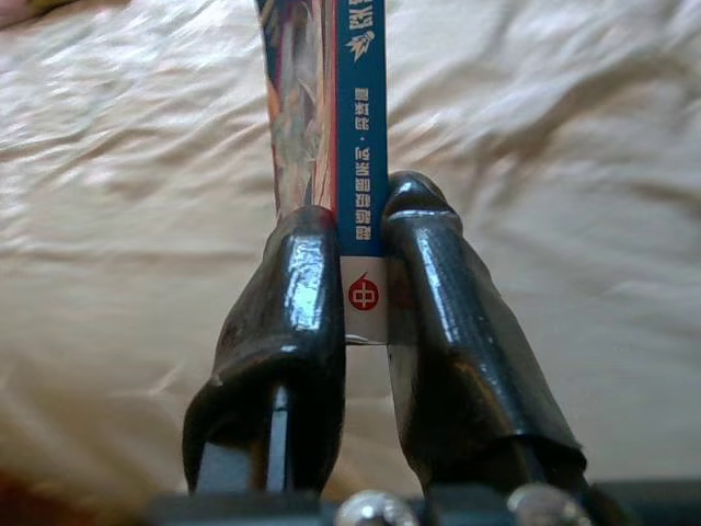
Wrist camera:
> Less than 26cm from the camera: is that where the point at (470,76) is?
Nope
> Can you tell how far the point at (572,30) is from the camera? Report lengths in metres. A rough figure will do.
The camera is 0.38m from the point at (572,30).
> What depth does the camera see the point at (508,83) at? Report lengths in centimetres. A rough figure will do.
Somewhere near 35cm.
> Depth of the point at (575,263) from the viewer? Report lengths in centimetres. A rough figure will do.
It's 25cm away.
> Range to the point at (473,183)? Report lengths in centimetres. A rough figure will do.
About 30cm from the camera.
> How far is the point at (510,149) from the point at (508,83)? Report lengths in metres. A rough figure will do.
They're about 0.08m apart.
